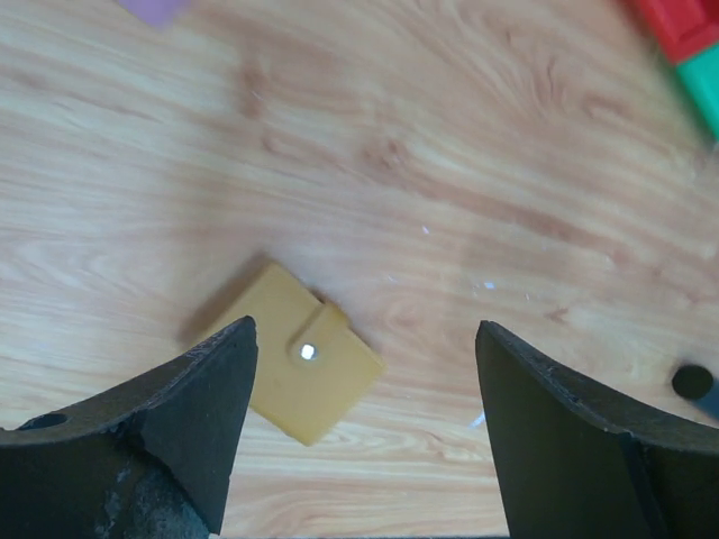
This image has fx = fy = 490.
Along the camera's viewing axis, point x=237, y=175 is 27.6 cm out.
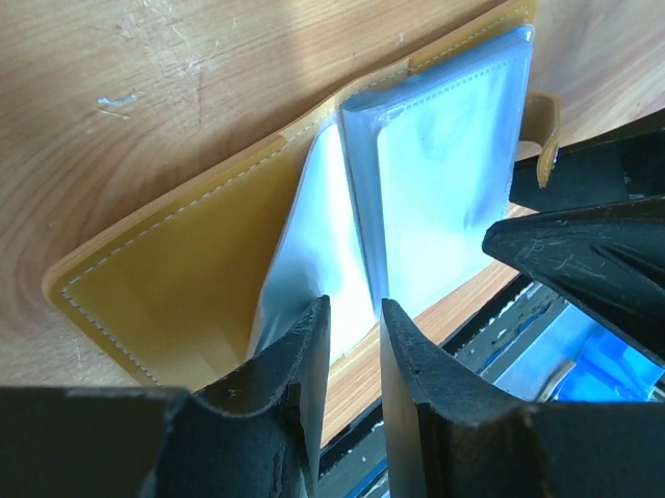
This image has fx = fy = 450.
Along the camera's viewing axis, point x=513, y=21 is 14.6 cm out.
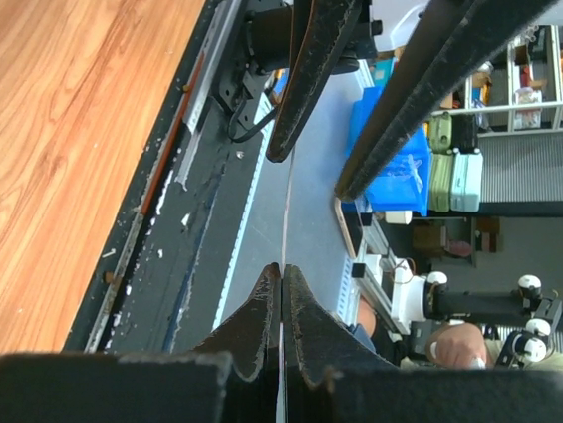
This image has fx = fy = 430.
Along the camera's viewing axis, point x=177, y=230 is 38.1 cm out.
